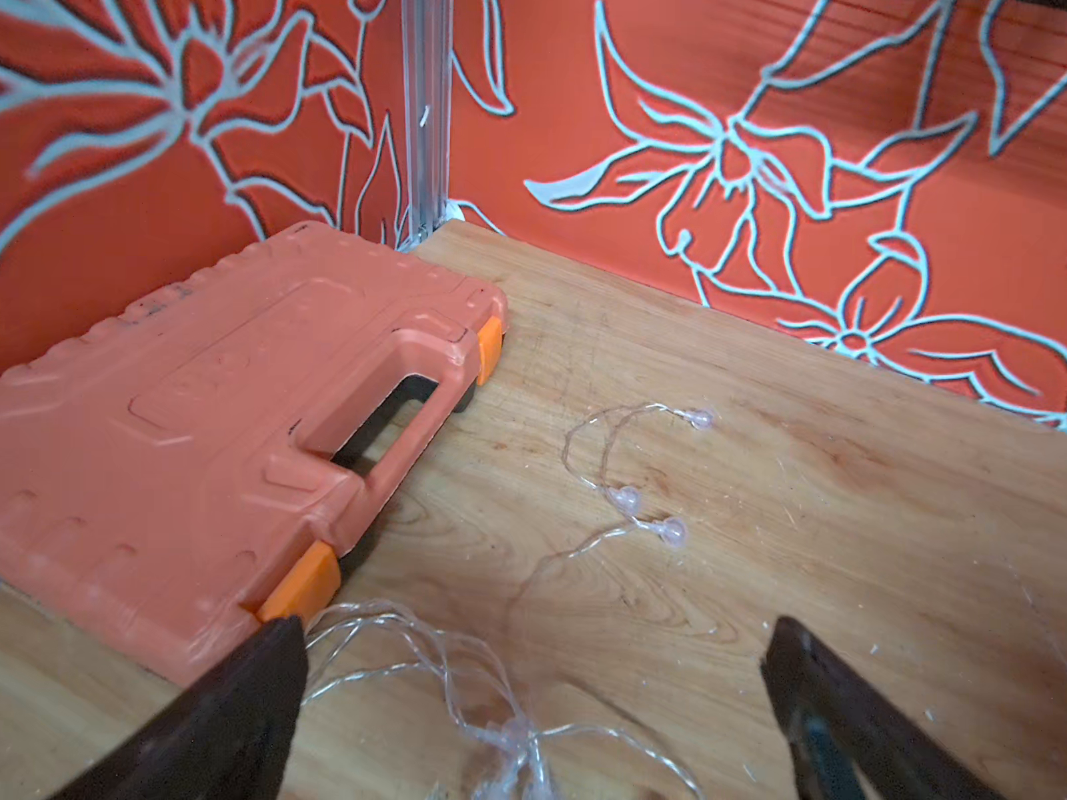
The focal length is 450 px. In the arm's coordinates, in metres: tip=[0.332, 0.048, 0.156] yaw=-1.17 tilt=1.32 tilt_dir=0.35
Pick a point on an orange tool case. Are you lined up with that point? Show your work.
Orange tool case: pixel (133, 479)
Where the gripper would land if it went straight down: (482, 782)
Gap right in the image ~ -0.165 m
Gap up in the image ~ 0.084 m
Image right, in the arm's axes = (cos(yaw), sin(yaw)) = (cos(-1.17), sin(-1.17)) = (0.390, -0.921)
Image up, in the arm's axes = (-sin(yaw), cos(yaw)) = (0.921, 0.390)
Move = gap right * image right + gap up * image up = -0.165 * (0.390, -0.921) + 0.084 * (0.921, 0.390) = (0.013, 0.185) m
Goal = tip + move = (0.332, 0.048) + (0.013, 0.185) = (0.345, 0.233) m
Distance to move = sqrt(0.013**2 + 0.185**2) = 0.185 m
Lined up (within 0.02 m)? 0.185 >= 0.02, so no
